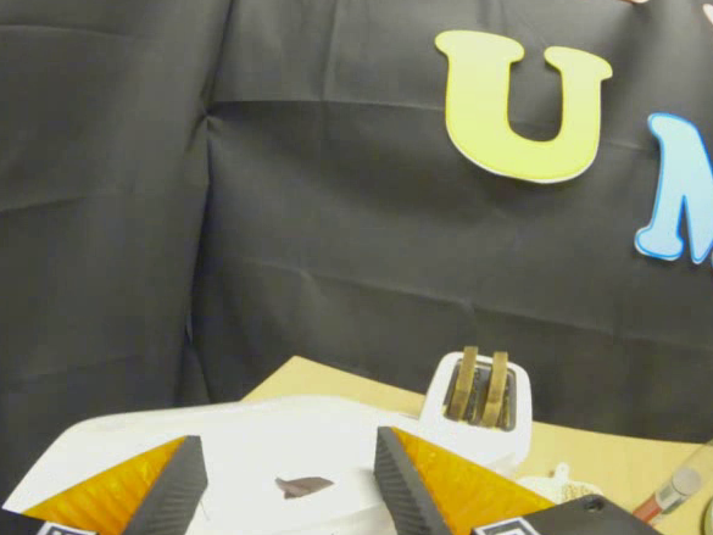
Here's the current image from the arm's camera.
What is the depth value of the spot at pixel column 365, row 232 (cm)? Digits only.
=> 65.5
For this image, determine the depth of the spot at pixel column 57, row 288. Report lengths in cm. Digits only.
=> 46.6
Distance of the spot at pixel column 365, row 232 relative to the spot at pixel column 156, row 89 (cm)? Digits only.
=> 45.5
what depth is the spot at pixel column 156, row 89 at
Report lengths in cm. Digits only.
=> 52.6
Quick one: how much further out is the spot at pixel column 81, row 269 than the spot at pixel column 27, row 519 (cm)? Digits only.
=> 44.7
